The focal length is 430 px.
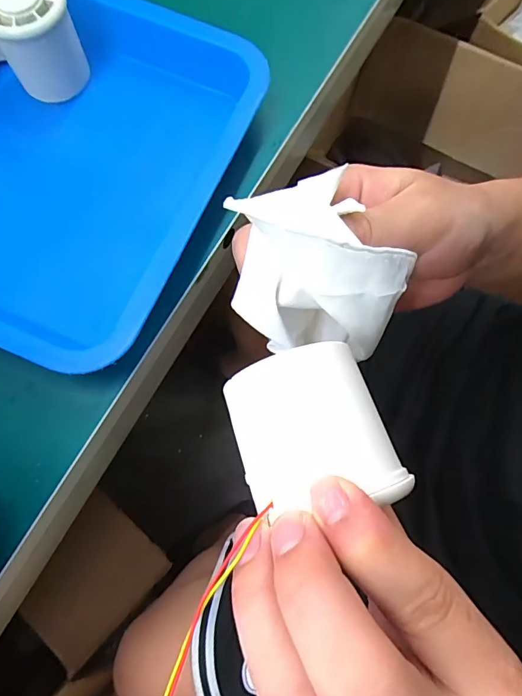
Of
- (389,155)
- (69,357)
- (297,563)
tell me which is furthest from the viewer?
(389,155)

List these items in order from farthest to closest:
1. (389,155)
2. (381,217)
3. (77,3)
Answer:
(389,155), (77,3), (381,217)

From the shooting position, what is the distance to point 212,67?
0.32m

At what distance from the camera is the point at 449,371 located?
0.40m

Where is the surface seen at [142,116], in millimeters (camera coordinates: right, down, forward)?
(-95, -185, 353)

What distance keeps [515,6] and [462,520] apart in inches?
45.02

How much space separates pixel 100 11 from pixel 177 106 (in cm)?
7.8

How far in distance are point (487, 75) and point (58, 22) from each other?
2.549 ft

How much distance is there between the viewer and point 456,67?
78.7cm

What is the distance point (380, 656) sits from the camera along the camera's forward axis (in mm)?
92

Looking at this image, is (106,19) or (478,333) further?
(478,333)

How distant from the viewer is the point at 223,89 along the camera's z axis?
1.072 feet

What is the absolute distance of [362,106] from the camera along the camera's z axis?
86.0cm

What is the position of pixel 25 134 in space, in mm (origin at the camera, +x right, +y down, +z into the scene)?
(-181, -163, 339)

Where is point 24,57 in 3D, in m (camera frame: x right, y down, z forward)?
(-0.157, -0.192, 0.295)

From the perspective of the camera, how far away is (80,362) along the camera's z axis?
0.24 metres

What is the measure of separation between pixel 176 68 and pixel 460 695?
0.39 m

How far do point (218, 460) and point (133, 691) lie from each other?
0.56m

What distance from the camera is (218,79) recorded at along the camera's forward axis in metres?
0.32

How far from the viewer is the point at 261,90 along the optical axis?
0.31 metres

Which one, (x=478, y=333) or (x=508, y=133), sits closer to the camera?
(x=478, y=333)

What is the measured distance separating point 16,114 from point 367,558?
15.31 inches

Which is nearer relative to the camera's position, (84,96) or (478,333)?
(84,96)
